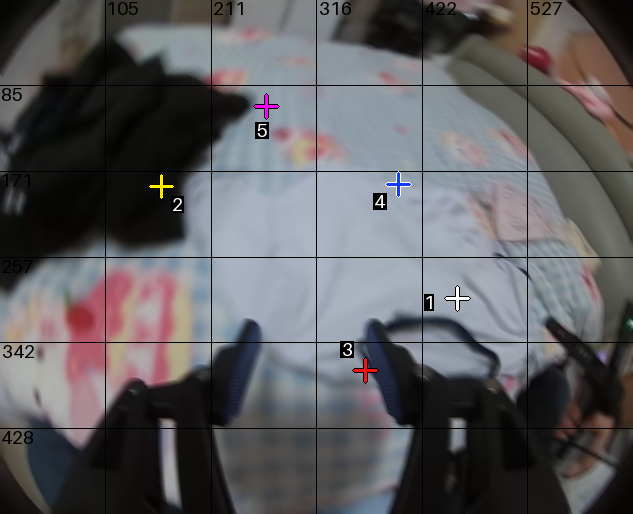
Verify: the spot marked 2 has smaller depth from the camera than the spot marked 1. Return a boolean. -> true
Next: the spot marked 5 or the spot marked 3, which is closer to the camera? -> It looks like the spot marked 3 is nearer.
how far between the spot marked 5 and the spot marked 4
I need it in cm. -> 26.0 centimeters
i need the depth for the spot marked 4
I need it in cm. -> Looks like 34.4 centimeters.
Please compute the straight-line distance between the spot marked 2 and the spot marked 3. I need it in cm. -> ~25.3 centimeters
